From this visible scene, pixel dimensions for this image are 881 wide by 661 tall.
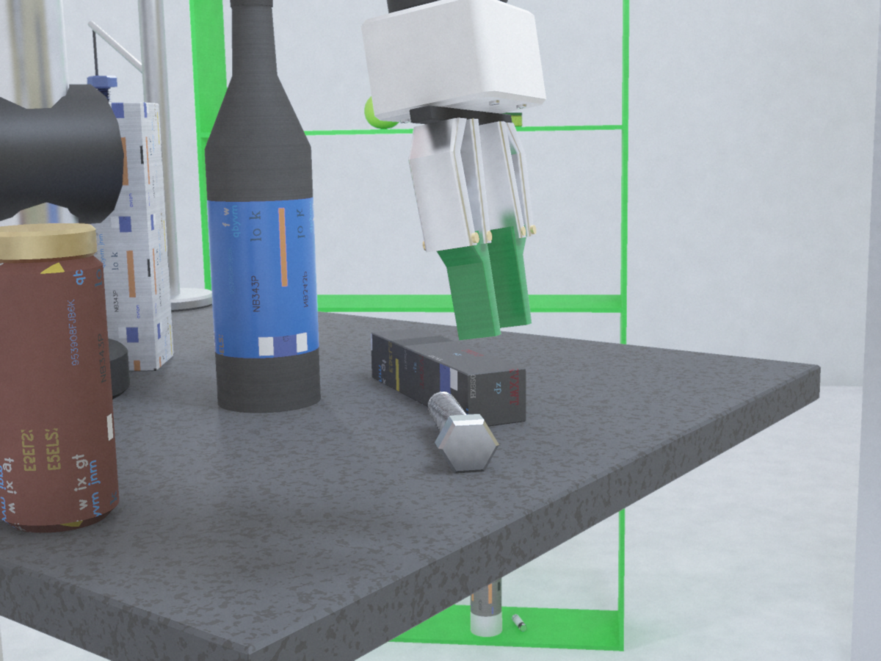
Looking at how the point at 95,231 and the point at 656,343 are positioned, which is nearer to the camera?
the point at 95,231

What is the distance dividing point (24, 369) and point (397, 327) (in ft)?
2.052

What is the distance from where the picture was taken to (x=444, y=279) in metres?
4.359

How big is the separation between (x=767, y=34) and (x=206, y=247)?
2648 millimetres

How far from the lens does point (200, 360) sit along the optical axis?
3.368 feet

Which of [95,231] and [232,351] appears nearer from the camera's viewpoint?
[95,231]

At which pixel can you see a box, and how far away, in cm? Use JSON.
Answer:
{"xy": [449, 372], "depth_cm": 79.5}

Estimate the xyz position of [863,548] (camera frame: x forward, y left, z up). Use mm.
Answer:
(1944, -706, -363)

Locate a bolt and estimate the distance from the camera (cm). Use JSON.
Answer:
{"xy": [461, 435], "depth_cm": 67.2}

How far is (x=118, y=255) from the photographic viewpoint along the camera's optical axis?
96.6 cm

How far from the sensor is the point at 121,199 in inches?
37.73

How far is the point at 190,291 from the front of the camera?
4.489 ft

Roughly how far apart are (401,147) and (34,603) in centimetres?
384.0

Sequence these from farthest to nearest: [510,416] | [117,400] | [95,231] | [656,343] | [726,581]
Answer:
[656,343], [726,581], [117,400], [510,416], [95,231]

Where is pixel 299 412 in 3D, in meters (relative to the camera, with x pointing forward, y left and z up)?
(0.830, 0.100, -0.058)

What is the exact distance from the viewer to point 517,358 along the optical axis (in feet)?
3.312

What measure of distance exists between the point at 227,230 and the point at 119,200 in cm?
19.0

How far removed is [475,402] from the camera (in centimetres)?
77.4

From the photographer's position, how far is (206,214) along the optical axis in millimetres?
2110
